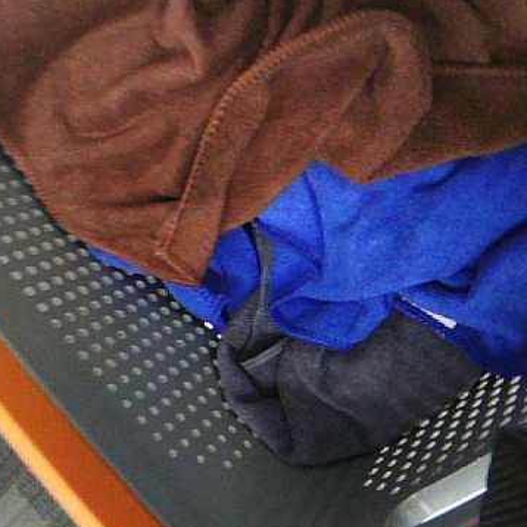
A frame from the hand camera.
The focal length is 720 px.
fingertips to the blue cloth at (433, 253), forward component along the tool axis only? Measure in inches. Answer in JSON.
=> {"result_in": 7.4}
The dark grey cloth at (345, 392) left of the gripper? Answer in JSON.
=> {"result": false}
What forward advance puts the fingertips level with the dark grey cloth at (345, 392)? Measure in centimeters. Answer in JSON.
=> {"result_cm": 20.8}
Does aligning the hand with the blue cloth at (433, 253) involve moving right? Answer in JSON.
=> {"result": true}
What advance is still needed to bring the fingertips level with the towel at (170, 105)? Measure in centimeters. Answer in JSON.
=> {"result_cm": 25.2}
